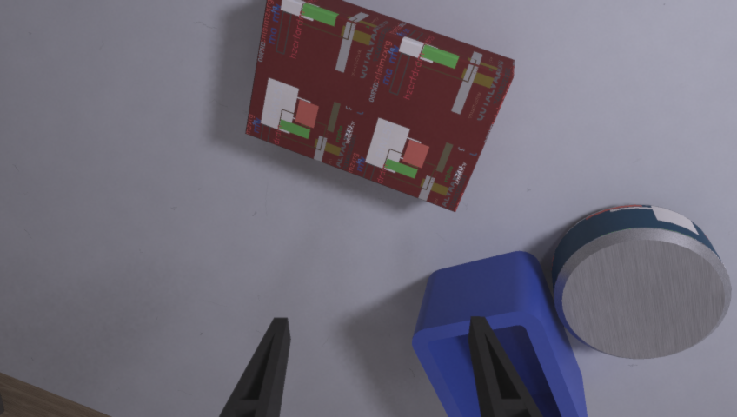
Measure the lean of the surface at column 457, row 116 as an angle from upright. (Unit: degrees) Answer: 90°
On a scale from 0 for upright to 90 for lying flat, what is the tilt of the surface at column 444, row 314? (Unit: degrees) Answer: 0°
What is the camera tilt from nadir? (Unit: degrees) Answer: 32°
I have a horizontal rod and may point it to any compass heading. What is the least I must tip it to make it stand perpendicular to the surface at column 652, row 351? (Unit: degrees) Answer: 90°
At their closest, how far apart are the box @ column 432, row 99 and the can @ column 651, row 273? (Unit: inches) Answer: 2.6in
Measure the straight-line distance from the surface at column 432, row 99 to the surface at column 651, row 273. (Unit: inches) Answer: 5.6in
